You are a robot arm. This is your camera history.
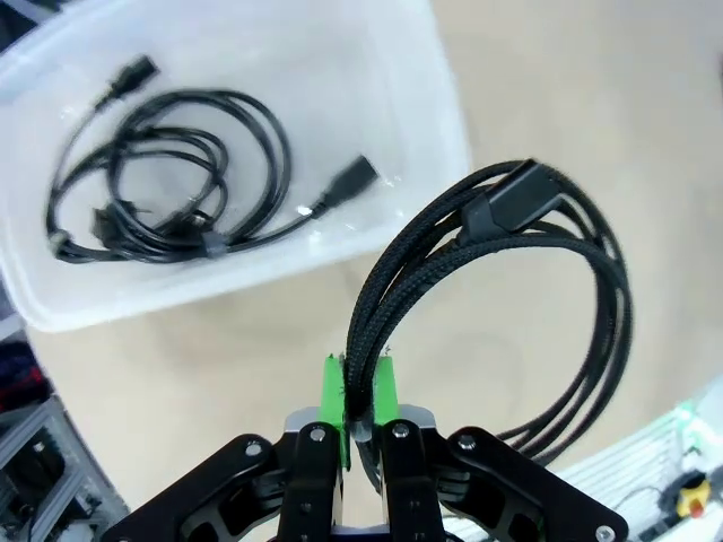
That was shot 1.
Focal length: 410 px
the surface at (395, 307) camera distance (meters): 0.132
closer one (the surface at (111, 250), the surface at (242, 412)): surface at (111, 250)
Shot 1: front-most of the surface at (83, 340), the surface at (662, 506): surface at (83, 340)
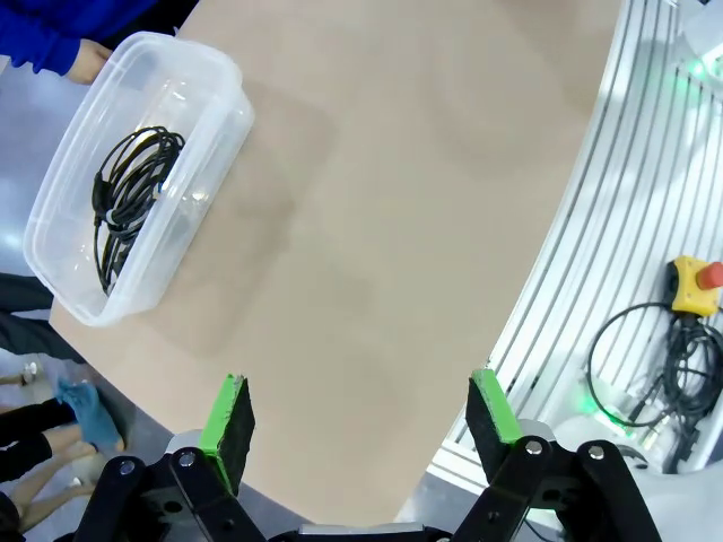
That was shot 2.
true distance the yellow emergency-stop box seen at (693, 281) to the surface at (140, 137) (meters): 0.818
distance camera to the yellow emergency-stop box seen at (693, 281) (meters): 0.451
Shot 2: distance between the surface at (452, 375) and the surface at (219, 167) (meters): 0.356
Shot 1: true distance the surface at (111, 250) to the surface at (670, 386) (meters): 0.645
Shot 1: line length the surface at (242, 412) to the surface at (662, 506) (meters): 1.012
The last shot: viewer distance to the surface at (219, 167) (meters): 0.452
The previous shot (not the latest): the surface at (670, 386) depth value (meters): 0.425
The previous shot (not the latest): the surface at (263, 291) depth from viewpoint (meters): 0.355
